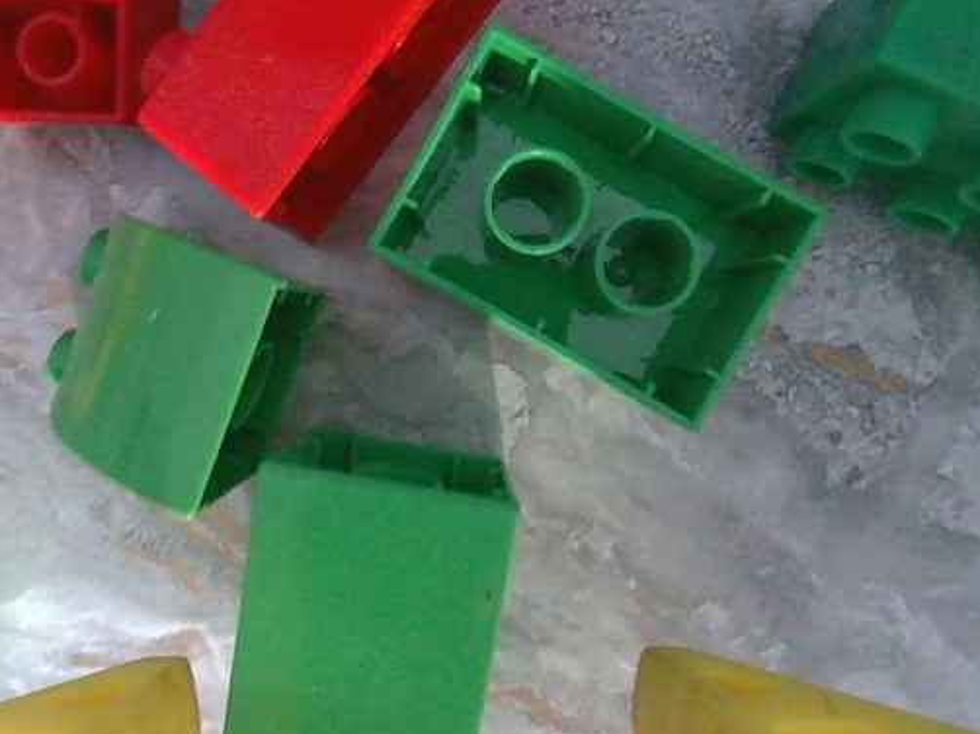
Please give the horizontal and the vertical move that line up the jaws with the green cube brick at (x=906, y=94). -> Right: 5.6 cm, up: 6.7 cm
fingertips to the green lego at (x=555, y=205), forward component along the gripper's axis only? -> 4.0 cm
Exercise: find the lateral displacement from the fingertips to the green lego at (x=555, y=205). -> Right: 2.0 cm
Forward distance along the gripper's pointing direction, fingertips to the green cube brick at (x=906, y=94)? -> 2.3 cm
